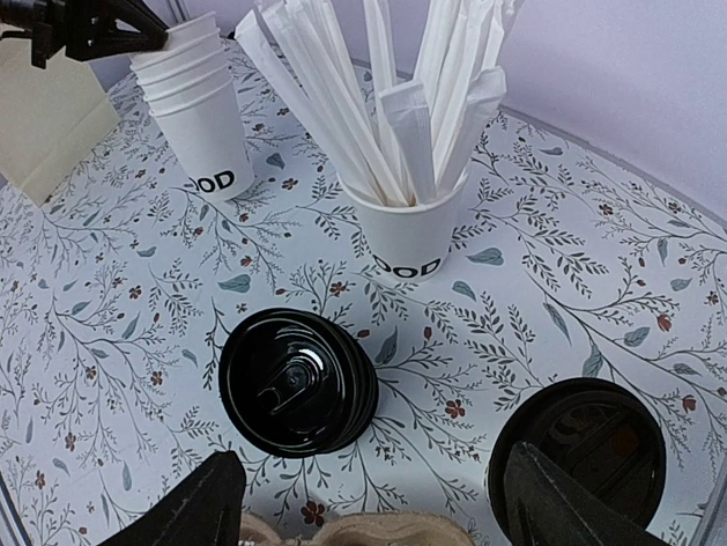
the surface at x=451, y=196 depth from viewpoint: 22.8 cm.
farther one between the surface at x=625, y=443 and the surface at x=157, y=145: The surface at x=157, y=145.
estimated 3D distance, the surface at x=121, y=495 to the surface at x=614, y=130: 62.0 cm.
